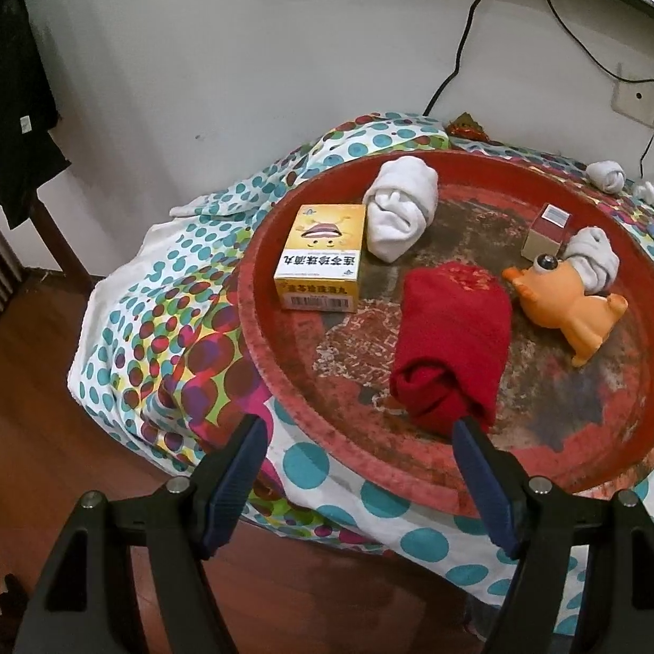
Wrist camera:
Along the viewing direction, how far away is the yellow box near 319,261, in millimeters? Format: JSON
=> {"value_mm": 194}
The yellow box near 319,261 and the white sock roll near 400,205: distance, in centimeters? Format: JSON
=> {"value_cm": 7.2}
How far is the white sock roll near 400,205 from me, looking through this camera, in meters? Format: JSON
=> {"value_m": 0.214}
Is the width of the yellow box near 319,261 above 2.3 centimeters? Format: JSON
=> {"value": true}
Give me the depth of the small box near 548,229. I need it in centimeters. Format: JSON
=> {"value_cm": 21.7}
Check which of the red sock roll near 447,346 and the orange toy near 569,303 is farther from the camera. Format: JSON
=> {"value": "orange toy"}
